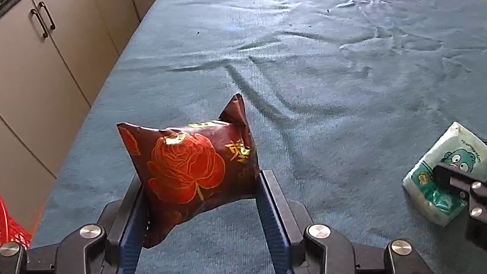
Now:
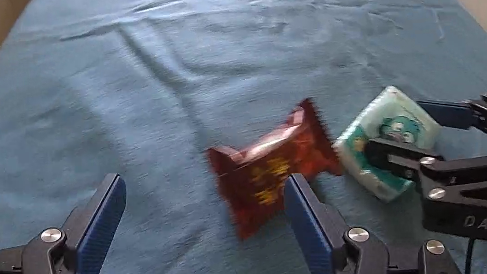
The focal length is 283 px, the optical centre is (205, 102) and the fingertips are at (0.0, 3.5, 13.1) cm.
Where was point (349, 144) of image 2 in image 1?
[415, 179]
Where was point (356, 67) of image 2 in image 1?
[427, 111]
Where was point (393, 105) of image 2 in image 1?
[455, 139]
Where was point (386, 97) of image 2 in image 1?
[450, 133]
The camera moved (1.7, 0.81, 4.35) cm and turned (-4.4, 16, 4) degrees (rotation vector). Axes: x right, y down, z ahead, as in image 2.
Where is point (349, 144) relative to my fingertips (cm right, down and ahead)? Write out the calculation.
Same point in image 1: (415, 179)
Lens distortion: too large to triangulate
Estimated depth ≈ 16.2 cm
Right of the camera ≈ 9.2 cm
Down from the camera ≈ 2.7 cm
Offset = (right, down, depth) - fingertips = (9.2, 2.7, 16.2) - (0.0, 3.5, 13.1) = (9.2, -0.8, 3.1) cm
Between the fingers? no
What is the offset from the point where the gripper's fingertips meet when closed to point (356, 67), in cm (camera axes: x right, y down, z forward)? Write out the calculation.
Same point in image 1: (427, 111)
Lens distortion: too large to triangulate
Estimated depth ≈ 22.4 cm
Right of the camera ≈ 13.4 cm
Down from the camera ≈ -3.1 cm
Offset = (right, down, depth) - fingertips = (13.4, -3.1, 22.4) - (0.0, 3.5, 13.1) = (13.4, -6.6, 9.3) cm
Between the fingers? no
